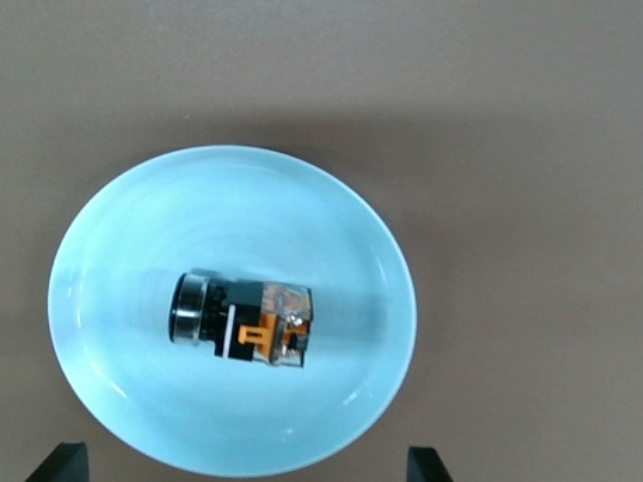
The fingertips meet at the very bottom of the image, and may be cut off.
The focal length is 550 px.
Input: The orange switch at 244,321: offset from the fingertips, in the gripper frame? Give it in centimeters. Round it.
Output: left by 1cm, then up by 2cm, then forward by 9cm
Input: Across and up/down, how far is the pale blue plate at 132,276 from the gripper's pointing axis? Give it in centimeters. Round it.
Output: left by 7cm, then up by 4cm
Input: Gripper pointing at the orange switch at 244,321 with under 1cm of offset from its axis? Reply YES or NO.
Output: NO
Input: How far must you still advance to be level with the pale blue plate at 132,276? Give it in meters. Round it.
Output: around 0.12m
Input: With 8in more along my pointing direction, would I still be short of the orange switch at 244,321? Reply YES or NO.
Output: NO
